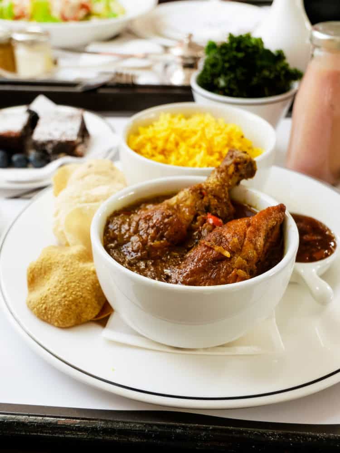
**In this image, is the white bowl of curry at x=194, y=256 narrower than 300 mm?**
yep

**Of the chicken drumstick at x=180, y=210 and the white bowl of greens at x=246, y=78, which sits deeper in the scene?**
the white bowl of greens

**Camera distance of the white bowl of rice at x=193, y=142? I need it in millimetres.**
roughly 583 mm

